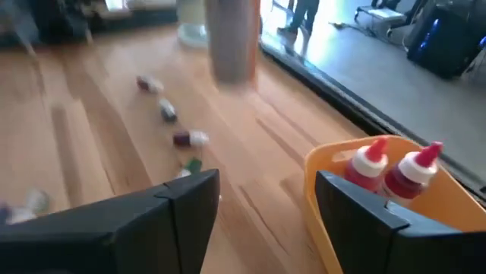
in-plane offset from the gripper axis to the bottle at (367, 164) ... Right by 99 mm, down by 47 mm.
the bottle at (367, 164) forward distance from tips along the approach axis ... 108 mm.
